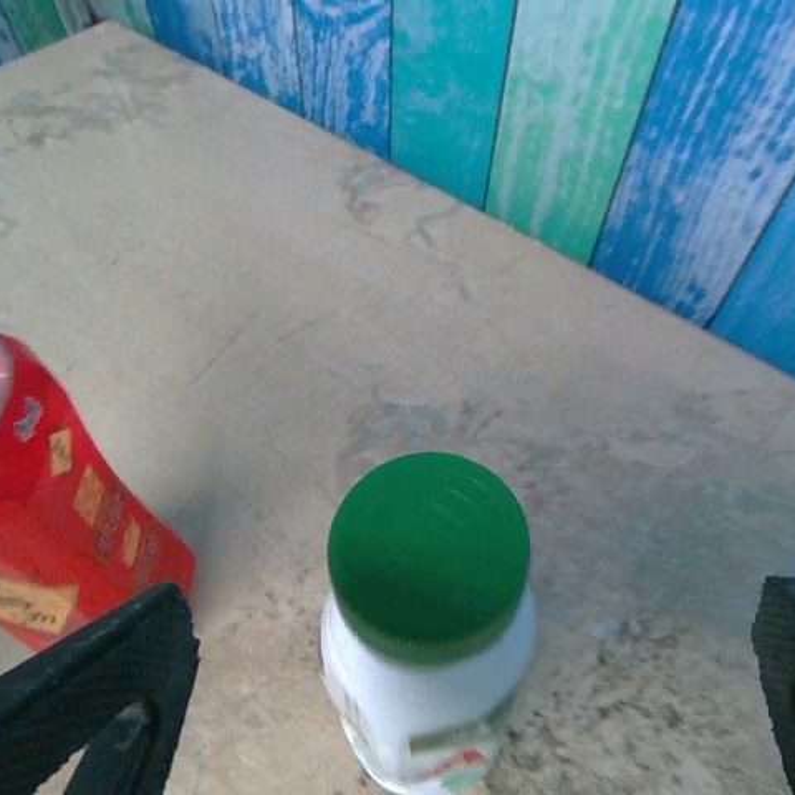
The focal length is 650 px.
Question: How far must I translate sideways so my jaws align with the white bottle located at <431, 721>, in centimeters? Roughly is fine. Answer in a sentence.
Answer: With respect to the gripper tips, the lateral displacement of the white bottle located at <431, 721> is 1cm left.

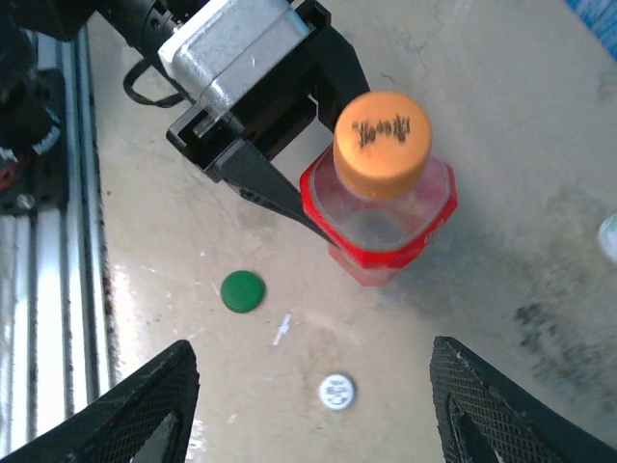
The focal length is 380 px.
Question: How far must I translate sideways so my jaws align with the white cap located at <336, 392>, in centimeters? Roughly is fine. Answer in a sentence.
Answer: With respect to the gripper tips, the lateral displacement of the white cap located at <336, 392> is 2cm right.

